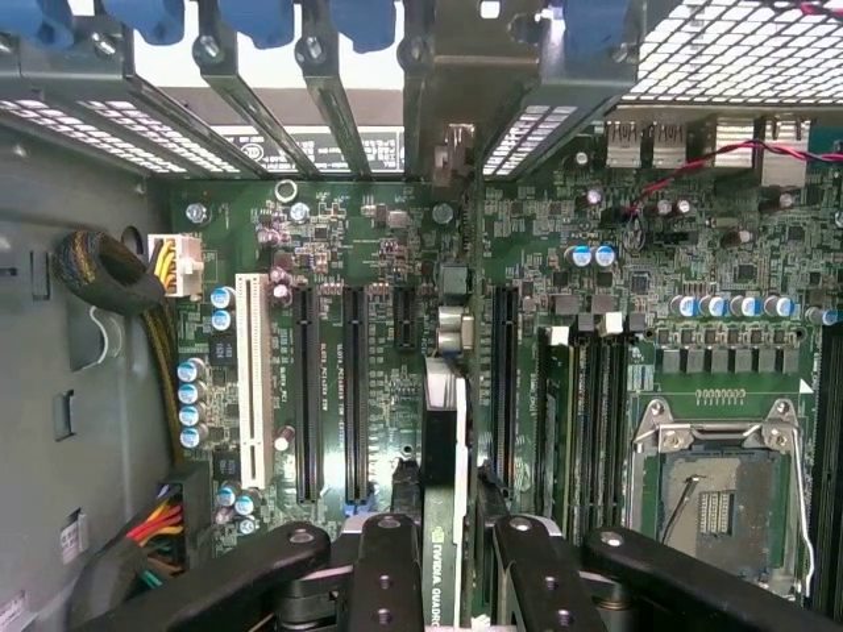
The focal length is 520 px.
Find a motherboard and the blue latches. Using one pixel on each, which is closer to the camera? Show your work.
Motherboard: at (395, 236), depth ≈ 21.3 cm
Blue latches: at (249, 20), depth ≈ 9.3 cm
Comparison: 9.3 < 21.3
Answer: blue latches
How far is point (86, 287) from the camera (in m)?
0.149
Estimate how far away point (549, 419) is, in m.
0.221
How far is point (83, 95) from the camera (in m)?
0.112
